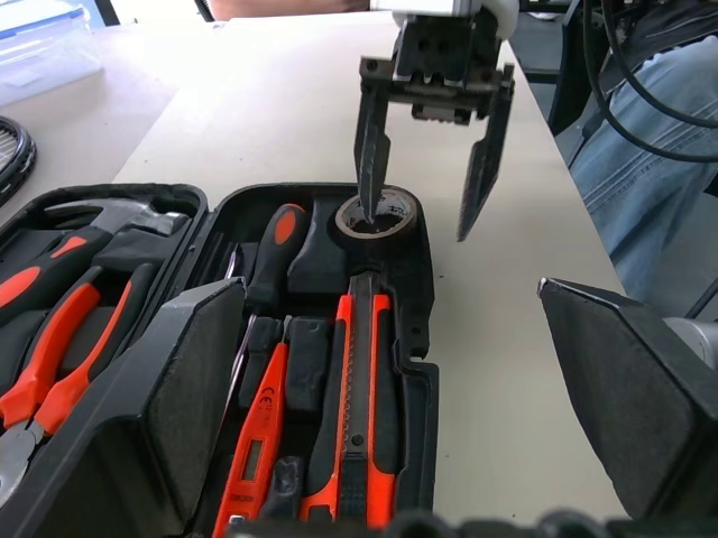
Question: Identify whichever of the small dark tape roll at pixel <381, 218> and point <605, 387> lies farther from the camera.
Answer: the small dark tape roll at pixel <381, 218>

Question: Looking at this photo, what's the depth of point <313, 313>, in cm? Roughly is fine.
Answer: It's roughly 25 centimeters from the lens.

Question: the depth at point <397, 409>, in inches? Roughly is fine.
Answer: Looks like 8 inches.

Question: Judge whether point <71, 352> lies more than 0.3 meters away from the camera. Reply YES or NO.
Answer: NO.

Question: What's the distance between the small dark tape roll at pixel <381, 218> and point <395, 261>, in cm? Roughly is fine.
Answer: My estimate is 4 centimeters.

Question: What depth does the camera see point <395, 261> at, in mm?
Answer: Estimated at 259 millimeters.

